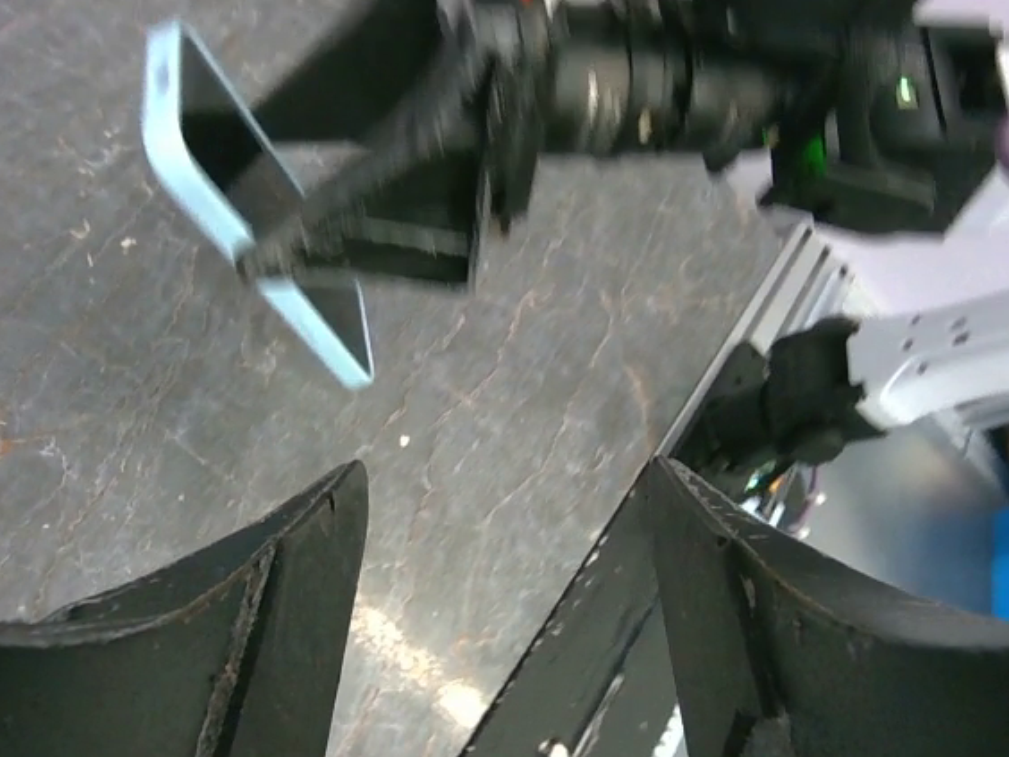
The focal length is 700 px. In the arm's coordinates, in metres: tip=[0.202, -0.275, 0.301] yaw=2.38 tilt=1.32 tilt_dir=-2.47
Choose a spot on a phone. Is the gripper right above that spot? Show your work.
Phone: at (211, 158)
Where the gripper would land: (268, 601)
Gap right in the picture ~ -0.069 m
Gap up in the picture ~ 0.113 m
Picture right, in the arm's axes = (cos(yaw), sin(yaw)) = (cos(2.38), sin(2.38)) = (-0.724, 0.690)
Picture up, in the arm's axes = (-sin(yaw), cos(yaw)) = (-0.690, -0.724)
Move = gap right * picture right + gap up * picture up = -0.069 * (-0.724, 0.690) + 0.113 * (-0.690, -0.724) = (-0.028, -0.129) m
Goal = tip + move = (0.202, -0.275) + (-0.028, -0.129) = (0.174, -0.404) m
Length of the move = sqrt((-0.028)**2 + (-0.129)**2) = 0.132 m
Lined up (within 0.02 m)? 0.132 >= 0.02, so no
